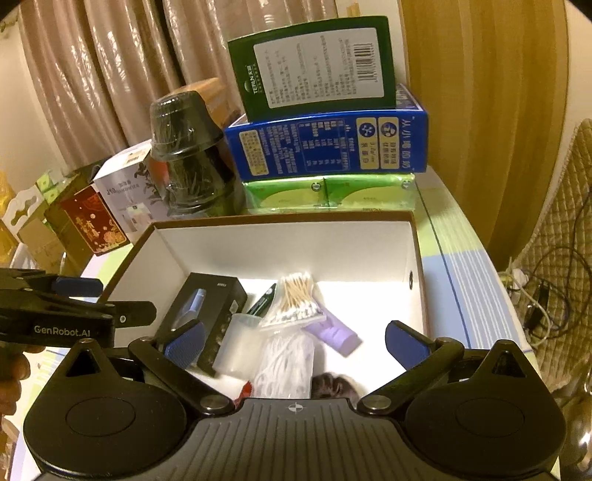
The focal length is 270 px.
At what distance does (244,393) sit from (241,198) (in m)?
0.33

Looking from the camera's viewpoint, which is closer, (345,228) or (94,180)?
(345,228)

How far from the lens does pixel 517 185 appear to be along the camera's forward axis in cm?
56.9

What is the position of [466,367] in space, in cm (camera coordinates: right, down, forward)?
(5.7, 3.7, 7.4)

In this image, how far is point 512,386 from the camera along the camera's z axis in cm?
5.1

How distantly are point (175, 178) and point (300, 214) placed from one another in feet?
0.80

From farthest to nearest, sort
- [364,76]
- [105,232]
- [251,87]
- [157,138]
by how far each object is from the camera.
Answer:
[105,232], [157,138], [251,87], [364,76]

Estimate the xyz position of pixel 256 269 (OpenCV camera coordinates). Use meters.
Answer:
(-0.052, 0.019, 0.380)

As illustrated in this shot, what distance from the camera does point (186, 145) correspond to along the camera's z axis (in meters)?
0.35

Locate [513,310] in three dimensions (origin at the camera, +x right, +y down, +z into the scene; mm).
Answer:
(285, 71, 271)

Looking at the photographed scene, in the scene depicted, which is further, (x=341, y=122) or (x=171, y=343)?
(x=341, y=122)

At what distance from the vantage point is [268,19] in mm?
908

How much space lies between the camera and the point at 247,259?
370 mm

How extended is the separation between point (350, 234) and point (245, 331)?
174 millimetres

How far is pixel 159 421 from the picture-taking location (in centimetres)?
4.6

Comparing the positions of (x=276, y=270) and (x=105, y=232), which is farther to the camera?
(x=105, y=232)

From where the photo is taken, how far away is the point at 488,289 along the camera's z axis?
304 mm

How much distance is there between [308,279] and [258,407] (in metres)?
0.29

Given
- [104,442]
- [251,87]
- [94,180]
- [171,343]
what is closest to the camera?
[104,442]

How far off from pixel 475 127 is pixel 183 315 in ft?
2.23

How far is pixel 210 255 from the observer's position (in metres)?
0.38

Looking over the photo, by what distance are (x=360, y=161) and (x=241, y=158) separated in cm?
17.5

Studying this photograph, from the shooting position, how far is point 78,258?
97.2 cm
